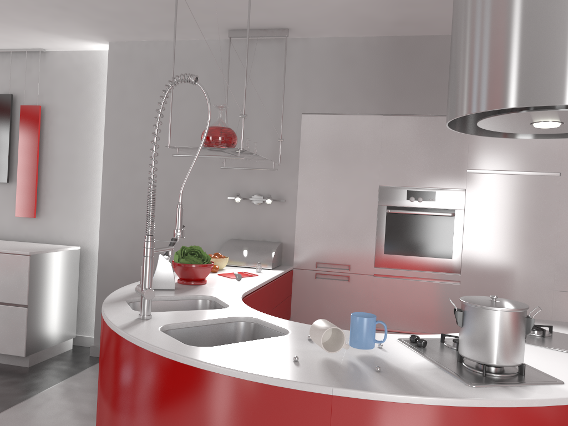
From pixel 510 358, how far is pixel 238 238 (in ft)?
8.66

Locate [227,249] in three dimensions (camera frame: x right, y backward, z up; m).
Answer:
(-0.41, -3.57, -0.26)

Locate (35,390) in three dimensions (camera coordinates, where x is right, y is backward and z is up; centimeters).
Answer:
(-167, -331, -119)

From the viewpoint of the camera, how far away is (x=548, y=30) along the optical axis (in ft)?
4.49

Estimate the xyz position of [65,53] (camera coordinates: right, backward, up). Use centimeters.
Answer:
(-194, -437, 142)

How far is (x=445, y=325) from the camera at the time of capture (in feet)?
11.4

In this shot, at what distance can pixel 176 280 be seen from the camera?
2.74 metres

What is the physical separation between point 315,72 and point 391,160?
2.85 ft

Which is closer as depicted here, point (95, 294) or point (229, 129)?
point (229, 129)

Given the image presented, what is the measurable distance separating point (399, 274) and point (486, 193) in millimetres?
828

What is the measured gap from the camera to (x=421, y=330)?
11.5ft

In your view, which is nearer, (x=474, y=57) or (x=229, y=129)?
(x=474, y=57)

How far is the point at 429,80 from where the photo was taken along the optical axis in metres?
3.50

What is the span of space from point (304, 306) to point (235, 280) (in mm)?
977

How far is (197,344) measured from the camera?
1853 millimetres

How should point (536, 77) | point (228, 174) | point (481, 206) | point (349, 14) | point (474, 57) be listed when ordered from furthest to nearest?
point (228, 174), point (481, 206), point (349, 14), point (474, 57), point (536, 77)

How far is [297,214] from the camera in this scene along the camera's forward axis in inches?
146

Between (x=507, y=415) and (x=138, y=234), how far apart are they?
129 inches

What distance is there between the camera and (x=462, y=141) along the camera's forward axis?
11.3 ft

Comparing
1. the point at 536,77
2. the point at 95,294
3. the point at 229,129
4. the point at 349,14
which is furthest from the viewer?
the point at 95,294

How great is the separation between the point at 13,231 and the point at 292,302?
2.71 meters

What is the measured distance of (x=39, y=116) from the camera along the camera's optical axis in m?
4.37

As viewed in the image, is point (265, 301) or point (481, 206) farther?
point (481, 206)
